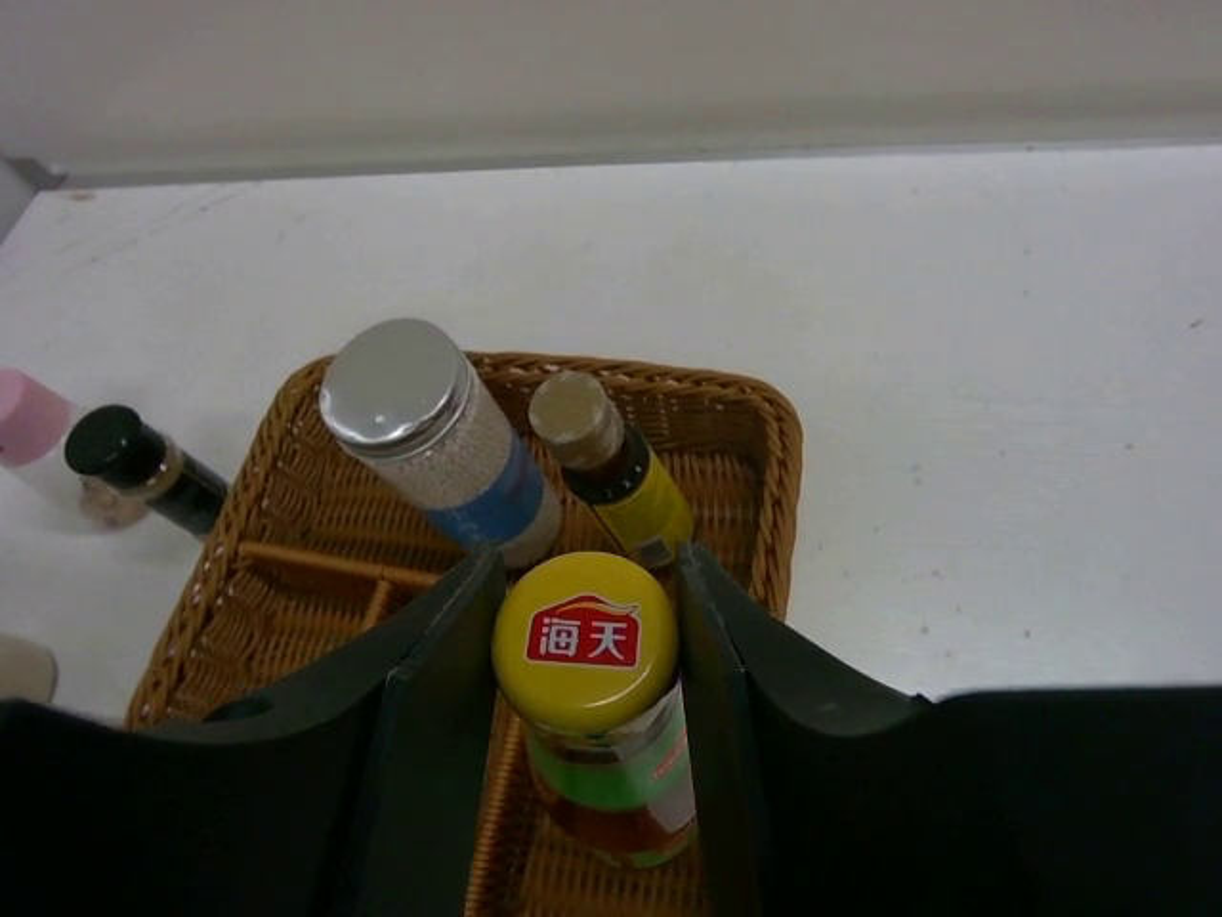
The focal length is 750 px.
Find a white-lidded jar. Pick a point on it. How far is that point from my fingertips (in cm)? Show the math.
Where the fingertips would meet: at (589, 562), depth ≈ 14.9 cm
White-lidded jar: at (405, 402), depth ≈ 28.1 cm
Forward = object depth − fingertip depth = 28.1 − 14.9 = 13.2 cm
Right of the fingertips ≈ -7.3 cm
Down from the fingertips ≈ -4.3 cm
Distance = √(forward² + right² + down²) = √(13.2² + (-7.3)² + (-4.3)²) = 15.7 cm
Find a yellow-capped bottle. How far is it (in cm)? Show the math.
Pixel: (617, 476)
Opposite edges: (578, 496), (644, 442)
Size in pixels = √((644 − 578)² + (496 − 442)²) = 85 px
True size ≈ 3.4 cm
Distance from the camera = focal length × true size ÷ size in pixels = 750 × 3.4 ÷ 85 = 30.0 cm
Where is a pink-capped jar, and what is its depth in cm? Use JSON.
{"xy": [35, 415], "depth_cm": 41.0}
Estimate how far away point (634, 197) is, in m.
0.53
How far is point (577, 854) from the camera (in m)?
0.33
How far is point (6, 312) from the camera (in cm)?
61.1
